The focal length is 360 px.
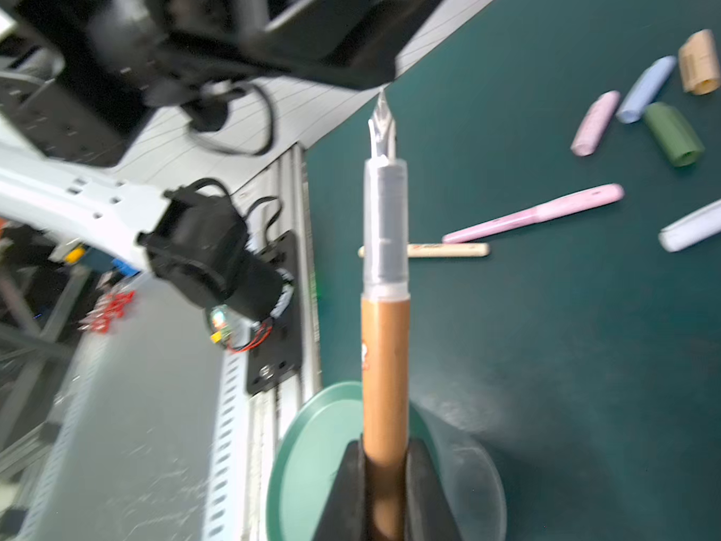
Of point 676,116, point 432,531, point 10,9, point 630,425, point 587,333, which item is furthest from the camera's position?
point 676,116

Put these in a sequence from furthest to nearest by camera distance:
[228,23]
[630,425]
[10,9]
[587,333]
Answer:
[587,333]
[630,425]
[10,9]
[228,23]

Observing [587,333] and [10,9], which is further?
[587,333]

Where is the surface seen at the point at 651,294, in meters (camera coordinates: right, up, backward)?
(0.180, -0.014, -0.210)

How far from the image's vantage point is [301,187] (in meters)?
0.55

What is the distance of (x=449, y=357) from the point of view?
0.27 metres

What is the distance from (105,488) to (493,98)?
63.0cm

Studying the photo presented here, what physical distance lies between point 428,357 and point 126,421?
45.6cm

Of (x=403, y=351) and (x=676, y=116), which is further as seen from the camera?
(x=676, y=116)

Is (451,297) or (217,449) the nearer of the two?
(451,297)

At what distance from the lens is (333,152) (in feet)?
1.80

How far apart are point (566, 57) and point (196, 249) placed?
0.40 metres

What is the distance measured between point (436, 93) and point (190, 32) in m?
0.42

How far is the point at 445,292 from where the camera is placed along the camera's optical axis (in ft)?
0.99

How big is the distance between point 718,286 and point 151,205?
41.5 centimetres

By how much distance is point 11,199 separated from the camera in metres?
0.30

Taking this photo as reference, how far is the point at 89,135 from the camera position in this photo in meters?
0.19

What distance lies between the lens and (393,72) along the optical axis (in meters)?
0.14

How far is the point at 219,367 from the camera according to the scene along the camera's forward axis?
446mm

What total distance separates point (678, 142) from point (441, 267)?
19.0cm

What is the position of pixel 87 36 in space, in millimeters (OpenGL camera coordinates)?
(-126, 102, -172)

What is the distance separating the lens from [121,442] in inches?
19.52

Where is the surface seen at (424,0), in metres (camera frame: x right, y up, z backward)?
(0.018, 0.072, -0.098)
